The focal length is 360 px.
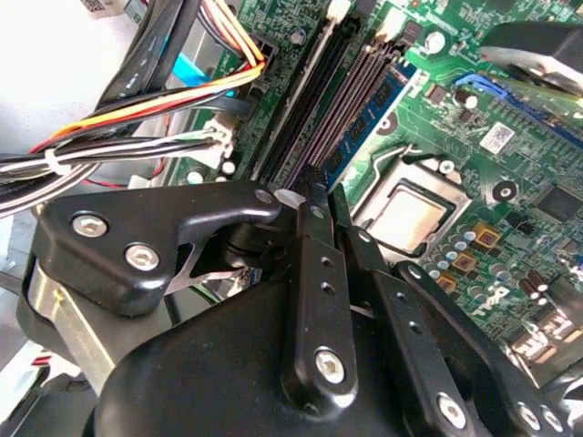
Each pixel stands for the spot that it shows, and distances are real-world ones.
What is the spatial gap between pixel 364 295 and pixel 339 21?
0.099m

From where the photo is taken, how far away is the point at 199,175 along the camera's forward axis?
0.179m

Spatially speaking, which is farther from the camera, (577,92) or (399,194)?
(399,194)

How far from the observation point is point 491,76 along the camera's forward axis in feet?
0.466

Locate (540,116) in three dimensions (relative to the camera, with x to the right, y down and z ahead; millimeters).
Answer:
(109, -43, 155)

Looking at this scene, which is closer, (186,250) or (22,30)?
(186,250)

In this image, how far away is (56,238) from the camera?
68 millimetres

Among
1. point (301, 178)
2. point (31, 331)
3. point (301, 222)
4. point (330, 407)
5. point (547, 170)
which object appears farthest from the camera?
point (547, 170)

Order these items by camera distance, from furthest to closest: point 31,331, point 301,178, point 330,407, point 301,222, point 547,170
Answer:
point 547,170
point 301,178
point 301,222
point 31,331
point 330,407

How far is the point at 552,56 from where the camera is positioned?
0.095m

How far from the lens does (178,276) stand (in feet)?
0.321

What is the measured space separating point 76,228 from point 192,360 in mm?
36

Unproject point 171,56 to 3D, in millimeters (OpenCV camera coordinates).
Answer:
(-39, -52, 118)

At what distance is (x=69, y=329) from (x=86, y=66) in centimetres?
15.5

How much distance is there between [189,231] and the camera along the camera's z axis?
92 millimetres

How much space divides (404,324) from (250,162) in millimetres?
115

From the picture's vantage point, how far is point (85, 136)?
0.125 m

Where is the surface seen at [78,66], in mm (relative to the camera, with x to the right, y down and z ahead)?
(-106, -74, 179)

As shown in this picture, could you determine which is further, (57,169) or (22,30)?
(22,30)

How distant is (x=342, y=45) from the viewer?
0.484ft

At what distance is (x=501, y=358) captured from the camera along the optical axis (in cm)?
9.7

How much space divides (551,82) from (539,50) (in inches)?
0.47

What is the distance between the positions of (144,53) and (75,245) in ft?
0.227
